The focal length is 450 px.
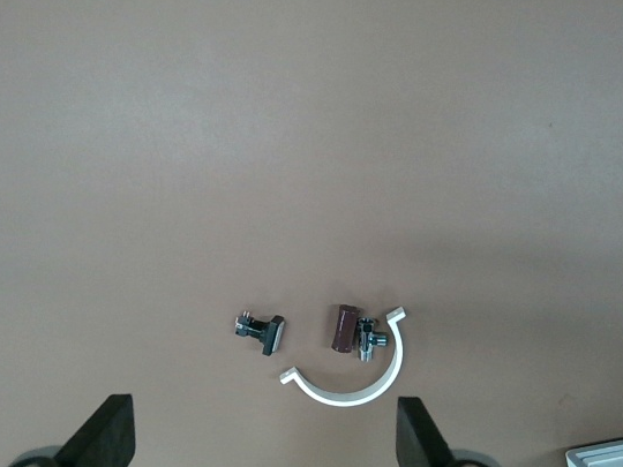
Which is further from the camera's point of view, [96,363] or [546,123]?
[96,363]

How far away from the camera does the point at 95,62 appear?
23.03 inches

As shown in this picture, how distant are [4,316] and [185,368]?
11.01 inches

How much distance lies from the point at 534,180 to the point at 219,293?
0.450 meters

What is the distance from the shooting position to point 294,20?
57.6 cm

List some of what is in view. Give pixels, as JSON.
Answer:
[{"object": "white clamp ring", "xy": [354, 399]}]

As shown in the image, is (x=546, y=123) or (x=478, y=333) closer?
(x=546, y=123)

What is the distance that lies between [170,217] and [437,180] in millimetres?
365

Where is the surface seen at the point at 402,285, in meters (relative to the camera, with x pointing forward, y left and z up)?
(0.620, -0.124, -0.072)

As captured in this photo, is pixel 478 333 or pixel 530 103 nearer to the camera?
pixel 530 103

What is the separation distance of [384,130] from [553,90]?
8.52 inches

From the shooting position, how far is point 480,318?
2.050ft

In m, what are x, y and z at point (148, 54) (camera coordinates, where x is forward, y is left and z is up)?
(0.583, 0.214, 0.233)

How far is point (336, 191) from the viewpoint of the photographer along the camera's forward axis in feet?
1.982

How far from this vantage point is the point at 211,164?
60.1 centimetres

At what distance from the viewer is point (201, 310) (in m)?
0.629

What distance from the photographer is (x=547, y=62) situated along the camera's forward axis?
1.900 feet

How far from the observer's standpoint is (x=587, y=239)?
23.95 inches
